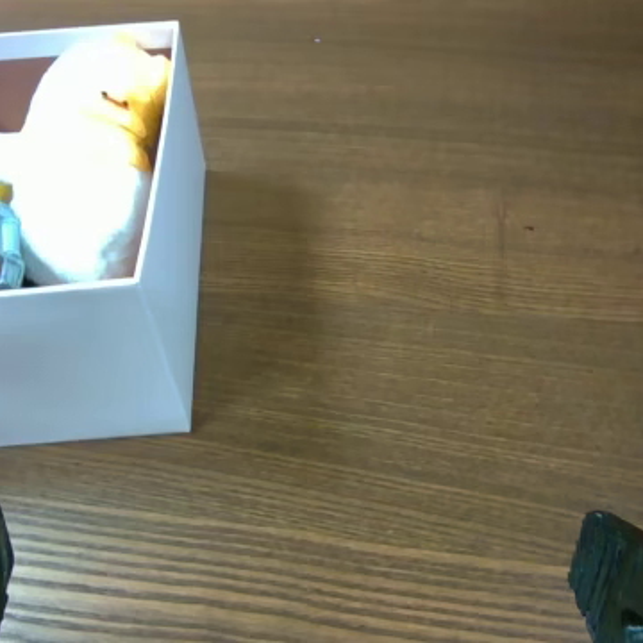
Should the hand be moved left or right to match up with the white plush duck? left
Give me the range from the camera to the white plush duck. Give it in meters. 0.247 m
